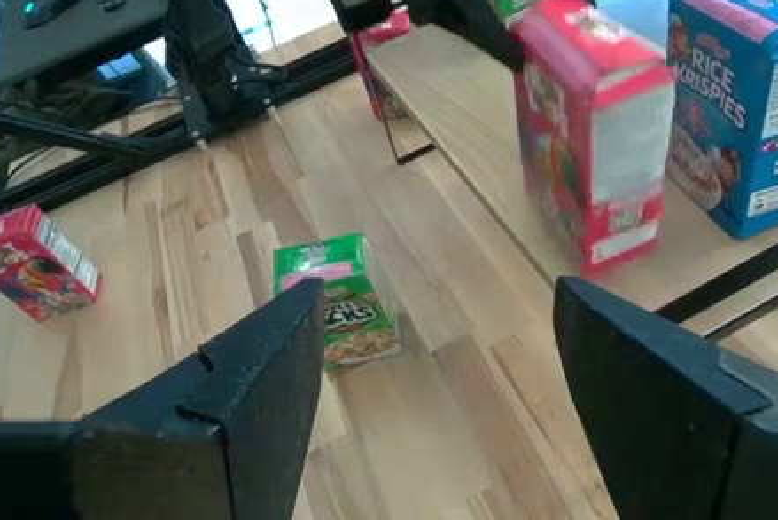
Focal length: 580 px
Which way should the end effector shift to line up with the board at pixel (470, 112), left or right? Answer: From the hand's current position, the board at pixel (470, 112) is to the right.
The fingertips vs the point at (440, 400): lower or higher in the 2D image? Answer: The fingertips are higher in the 2D image.
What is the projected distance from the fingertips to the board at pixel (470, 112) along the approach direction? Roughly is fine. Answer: For the fingertips to be even with the board at pixel (470, 112), the arm must advance 36cm.
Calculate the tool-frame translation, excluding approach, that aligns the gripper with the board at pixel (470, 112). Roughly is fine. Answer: To center the board at pixel (470, 112) on the tool axis, the gripper moves 5cm to the right and 4cm down.
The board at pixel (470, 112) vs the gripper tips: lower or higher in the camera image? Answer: The board at pixel (470, 112) is higher in the camera image.
